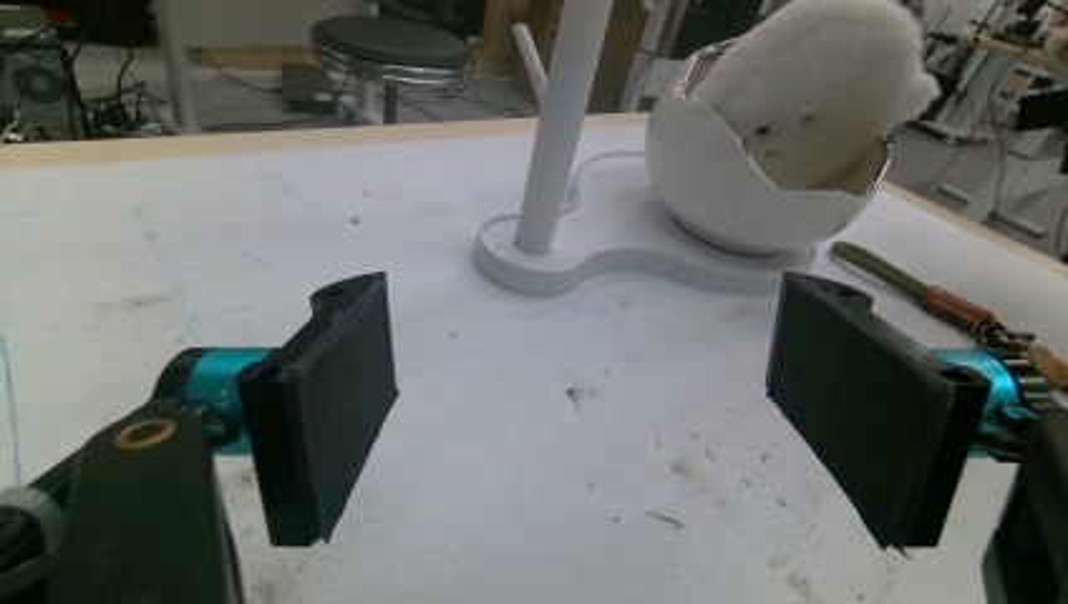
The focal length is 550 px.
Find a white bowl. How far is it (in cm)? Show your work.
Position in the image: (759, 220)
Edge pixels: (655, 104), (848, 223)
Span in the image = √((848 - 655)² + (223 - 104)²) = 227 px
True span ≈ 12.6 cm
Distance from the camera = focal length × true span / span in the image = 550 × 12.6 / 227 = 30.5 cm
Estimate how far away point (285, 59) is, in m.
2.162
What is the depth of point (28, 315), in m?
0.199
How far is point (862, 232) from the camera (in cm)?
44.3
